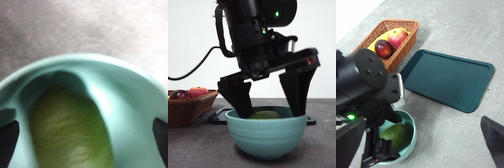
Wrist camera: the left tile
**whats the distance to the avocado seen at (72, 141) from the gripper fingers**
0.7 inches.

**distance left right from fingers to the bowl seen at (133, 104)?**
Right 1.4 inches.

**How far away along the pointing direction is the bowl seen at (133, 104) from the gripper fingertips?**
1.0 inches.

